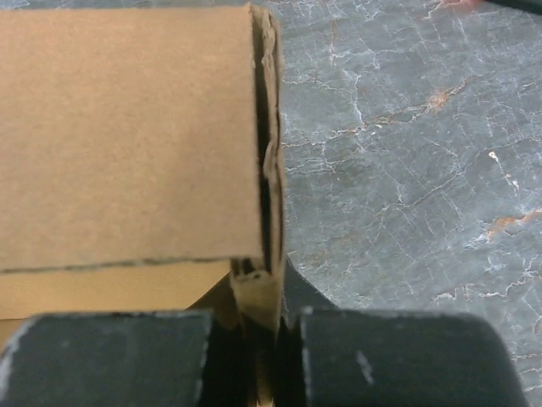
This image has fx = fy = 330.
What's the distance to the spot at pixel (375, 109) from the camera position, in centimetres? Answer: 24.2
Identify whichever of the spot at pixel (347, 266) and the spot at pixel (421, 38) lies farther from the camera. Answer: spot at pixel (421, 38)
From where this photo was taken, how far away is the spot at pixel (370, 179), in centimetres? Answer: 23.1
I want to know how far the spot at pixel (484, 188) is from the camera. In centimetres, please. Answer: 23.2
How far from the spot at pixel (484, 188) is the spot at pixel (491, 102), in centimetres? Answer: 6.9
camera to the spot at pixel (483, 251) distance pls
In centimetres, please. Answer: 22.3
